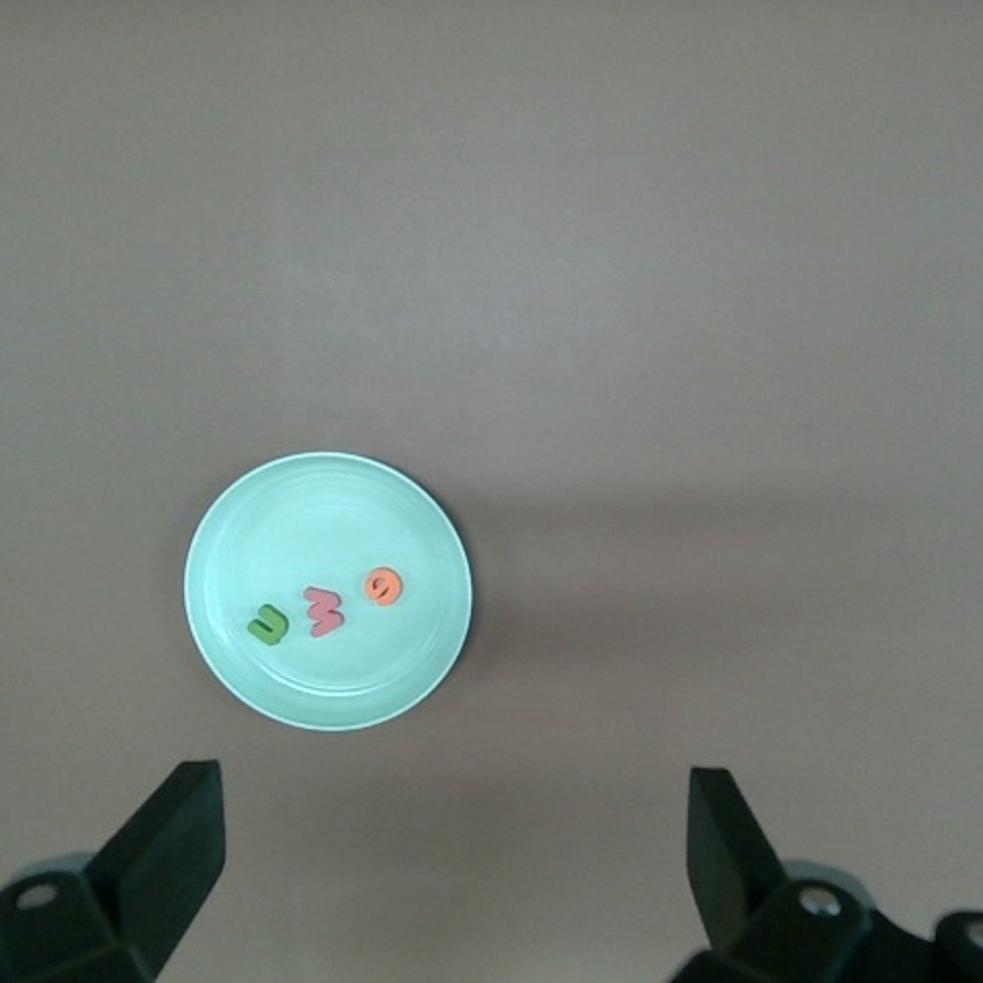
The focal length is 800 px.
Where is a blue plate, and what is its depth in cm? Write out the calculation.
Location: (330, 644)
Opposite edges: (185, 591), (472, 591)
Size in pixels = 472 - 185 = 287 px
Physical size ≈ 19.9 cm
Depth = focal length × physical size / size in pixels = 800 × 19.9 / 287 = 55.5 cm
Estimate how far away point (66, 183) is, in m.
0.538
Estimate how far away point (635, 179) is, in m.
0.538
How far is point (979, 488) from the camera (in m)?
0.566
